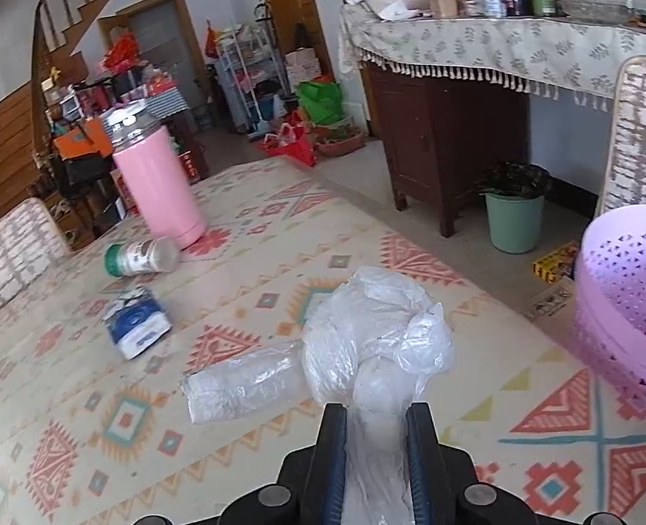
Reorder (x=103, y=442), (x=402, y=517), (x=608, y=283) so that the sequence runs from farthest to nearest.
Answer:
1. (x=608, y=283)
2. (x=103, y=442)
3. (x=402, y=517)

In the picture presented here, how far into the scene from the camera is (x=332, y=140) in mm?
2805

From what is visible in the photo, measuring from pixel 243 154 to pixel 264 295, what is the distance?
3.193m

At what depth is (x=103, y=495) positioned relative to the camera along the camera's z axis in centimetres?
22.9

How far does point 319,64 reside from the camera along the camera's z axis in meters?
3.387

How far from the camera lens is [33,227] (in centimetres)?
64.8

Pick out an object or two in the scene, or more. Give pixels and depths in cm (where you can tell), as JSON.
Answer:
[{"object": "dark wooden cabinet", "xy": [441, 132], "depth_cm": 139.7}, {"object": "tall pink insulated flask", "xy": [158, 182], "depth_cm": 43.7}, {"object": "crumpled clear plastic bag", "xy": [380, 333]}, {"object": "patterned tablecloth", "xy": [46, 433], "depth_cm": 29.6}, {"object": "blue-and-white tissue packet", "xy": [138, 324], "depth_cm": 34.1}, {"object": "flattened clear plastic bottle", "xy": [240, 383]}]

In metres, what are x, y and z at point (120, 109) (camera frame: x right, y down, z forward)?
(-0.229, -0.173, 0.397)

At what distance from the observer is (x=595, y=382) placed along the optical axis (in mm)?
195

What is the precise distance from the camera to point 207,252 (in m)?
0.458

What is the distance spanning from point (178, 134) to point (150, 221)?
8.482 ft

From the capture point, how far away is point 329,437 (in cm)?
9.3

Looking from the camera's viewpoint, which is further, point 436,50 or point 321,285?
point 436,50

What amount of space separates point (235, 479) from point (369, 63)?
62.74 inches

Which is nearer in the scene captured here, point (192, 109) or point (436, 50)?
point (436, 50)

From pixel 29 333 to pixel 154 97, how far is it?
257.3 cm

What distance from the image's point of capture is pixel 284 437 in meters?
0.234

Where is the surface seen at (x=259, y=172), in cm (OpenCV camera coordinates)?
(-9.8, -13.8, 61.8)
